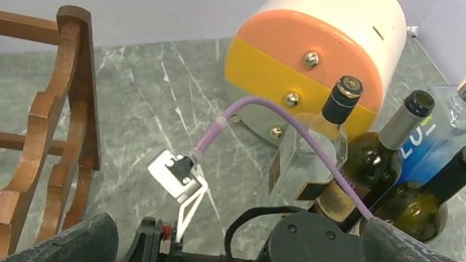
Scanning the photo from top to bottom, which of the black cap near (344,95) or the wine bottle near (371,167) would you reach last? The wine bottle.
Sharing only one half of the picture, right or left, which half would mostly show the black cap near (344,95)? Right.
